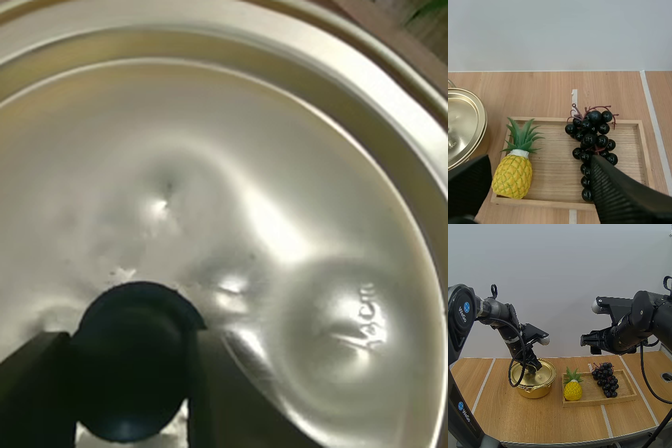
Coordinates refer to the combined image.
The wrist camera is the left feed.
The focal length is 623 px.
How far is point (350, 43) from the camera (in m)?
0.138
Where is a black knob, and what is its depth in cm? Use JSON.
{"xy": [133, 357], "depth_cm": 12.0}
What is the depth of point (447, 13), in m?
0.201
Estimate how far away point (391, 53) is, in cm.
13.7
